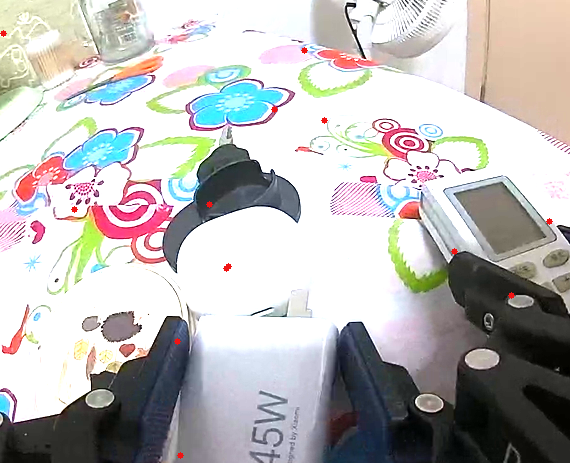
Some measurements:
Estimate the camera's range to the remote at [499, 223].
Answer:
It's roughly 12.8 cm from the lens.
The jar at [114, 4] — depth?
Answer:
38.4 cm from the camera.
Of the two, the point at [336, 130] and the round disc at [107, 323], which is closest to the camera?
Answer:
It looks like the round disc at [107, 323] is nearer.
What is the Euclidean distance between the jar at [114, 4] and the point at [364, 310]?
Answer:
About 46.6 cm apart.
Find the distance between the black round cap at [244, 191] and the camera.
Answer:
The camera is 18.1 cm from the black round cap at [244, 191].
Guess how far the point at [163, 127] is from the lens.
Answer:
Roughly 27.0 cm.
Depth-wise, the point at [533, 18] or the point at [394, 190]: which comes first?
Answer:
Pretty sure it's the point at [394, 190].
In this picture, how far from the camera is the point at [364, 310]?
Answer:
Roughly 14.2 cm from the viewpoint.
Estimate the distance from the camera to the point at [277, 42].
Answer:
Around 37.0 cm.
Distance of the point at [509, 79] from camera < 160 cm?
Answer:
yes
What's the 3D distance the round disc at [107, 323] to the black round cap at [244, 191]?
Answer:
That's roughly 8.8 cm.
